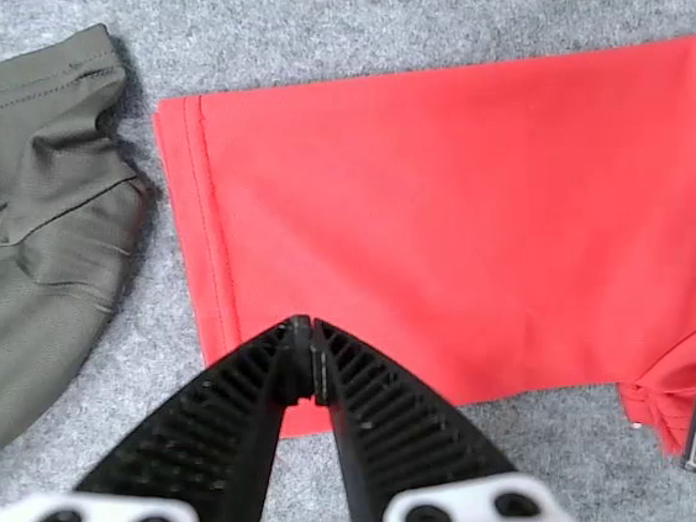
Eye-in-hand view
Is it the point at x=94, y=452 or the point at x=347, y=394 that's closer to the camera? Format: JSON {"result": "point at x=347, y=394"}
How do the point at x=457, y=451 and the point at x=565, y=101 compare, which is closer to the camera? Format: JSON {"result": "point at x=457, y=451"}
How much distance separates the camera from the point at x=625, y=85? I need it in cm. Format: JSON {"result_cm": 25.8}
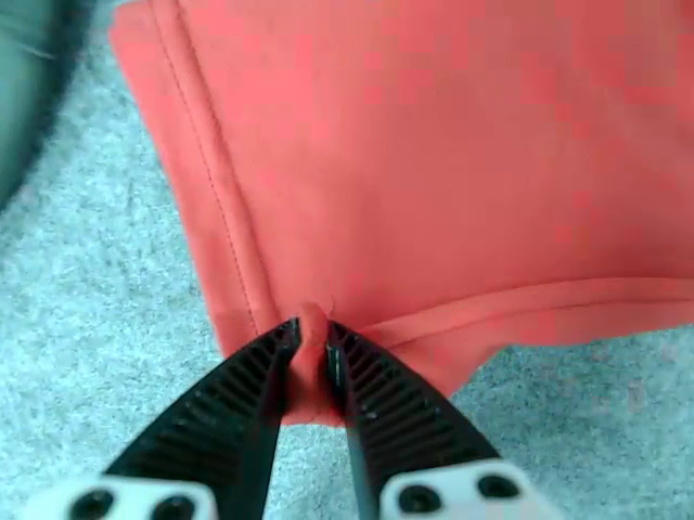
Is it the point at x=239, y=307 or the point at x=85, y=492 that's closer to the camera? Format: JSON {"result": "point at x=85, y=492"}
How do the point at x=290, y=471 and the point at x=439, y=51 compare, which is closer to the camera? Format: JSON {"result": "point at x=439, y=51"}
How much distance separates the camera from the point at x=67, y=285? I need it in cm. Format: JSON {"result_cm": 19.0}
